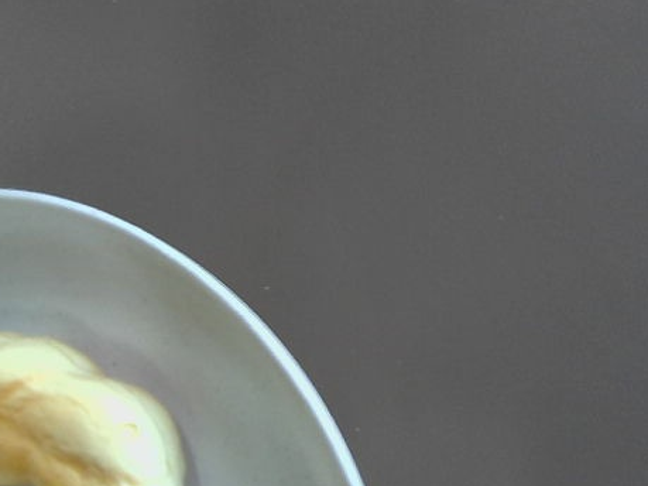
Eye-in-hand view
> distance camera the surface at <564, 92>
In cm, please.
22.2 centimeters
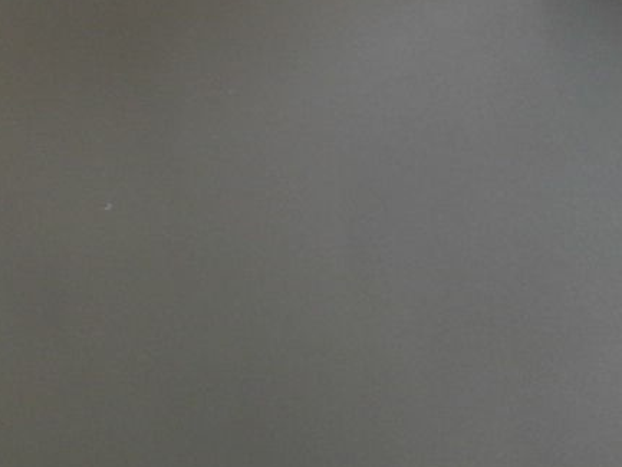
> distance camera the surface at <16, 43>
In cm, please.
26.9 centimeters
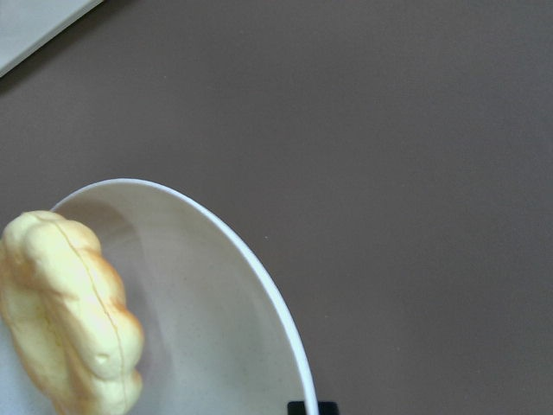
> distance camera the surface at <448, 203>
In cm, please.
22.8 centimeters
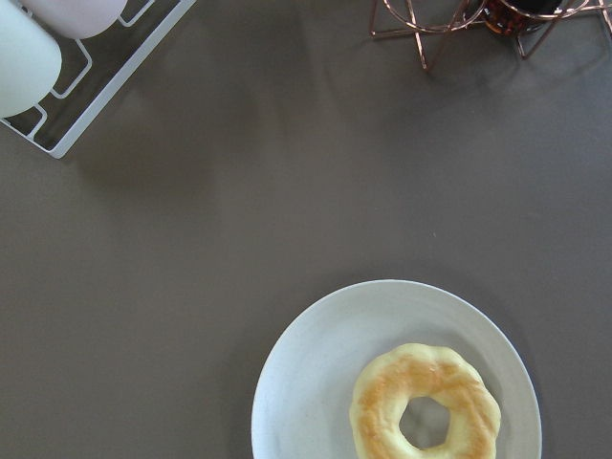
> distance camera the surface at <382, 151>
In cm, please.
35.8 centimeters
